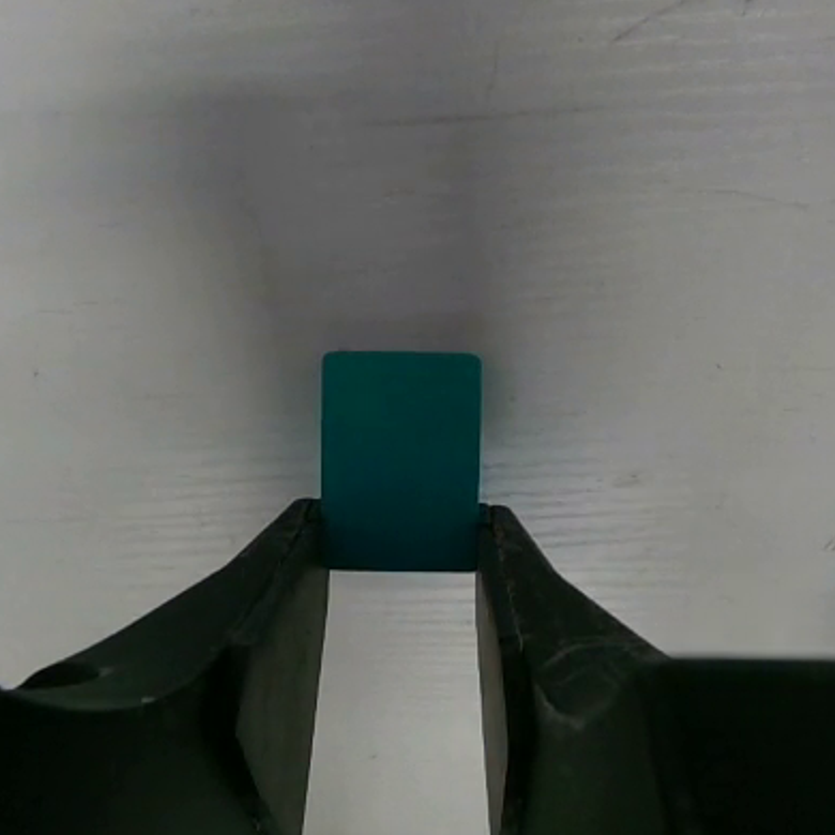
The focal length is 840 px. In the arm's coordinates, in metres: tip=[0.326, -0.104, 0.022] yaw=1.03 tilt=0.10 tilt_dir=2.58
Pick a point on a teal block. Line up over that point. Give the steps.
Teal block: pixel (399, 410)
Going straight down, the gripper lands at: (403, 522)
Offset right in the image ≈ 0.001 m
Offset up in the image ≈ 0.028 m
Image right, in the arm's axes = (cos(yaw), sin(yaw)) = (cos(1.03), sin(1.03)) = (0.515, 0.857)
Image up, in the arm's axes = (-sin(yaw), cos(yaw)) = (-0.857, 0.515)
Move = offset right × image right + offset up × image up = 0.001 × (0.515, 0.857) + 0.028 × (-0.857, 0.515) = (-0.023, 0.015) m
Goal = tip + move = (0.326, -0.104) + (-0.023, 0.015) = (0.303, -0.089) m
Distance to move = √((-0.023)² + 0.015²) = 0.027 m
Lined up to begin with (within 0.02 m)? 0.027 ≥ 0.02, so no
